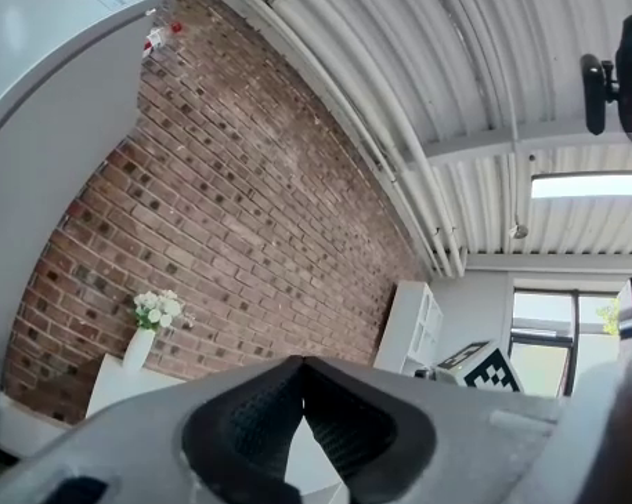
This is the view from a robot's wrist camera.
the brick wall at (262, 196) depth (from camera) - 99.1 centimetres
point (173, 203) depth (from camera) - 70.6 centimetres
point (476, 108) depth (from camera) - 120.8 centimetres
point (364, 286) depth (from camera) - 163.0 centimetres
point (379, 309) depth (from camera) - 181.1 centimetres
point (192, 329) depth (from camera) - 75.4 centimetres
